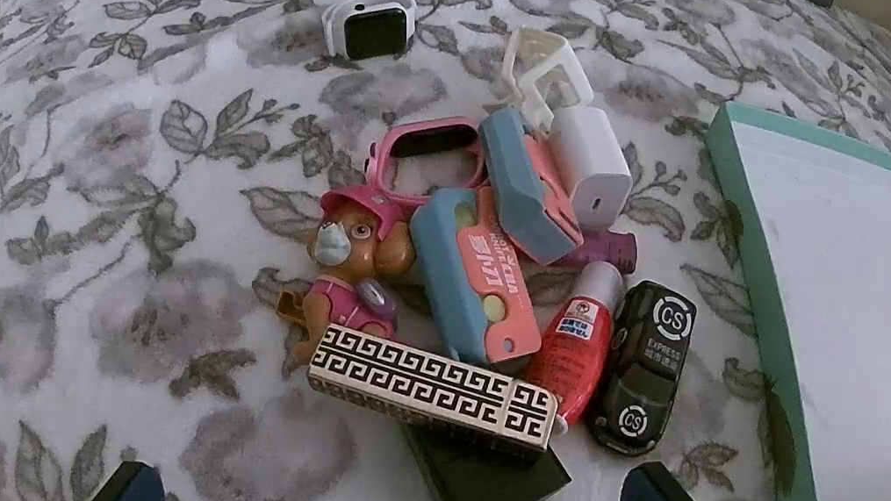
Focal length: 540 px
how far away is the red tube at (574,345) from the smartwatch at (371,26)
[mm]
About 207 mm.

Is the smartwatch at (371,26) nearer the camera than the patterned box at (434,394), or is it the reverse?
The patterned box.

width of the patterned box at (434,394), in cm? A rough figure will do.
About 2 cm.

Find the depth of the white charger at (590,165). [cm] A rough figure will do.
About 20 cm.

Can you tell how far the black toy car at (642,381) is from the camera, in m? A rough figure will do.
About 0.18 m.

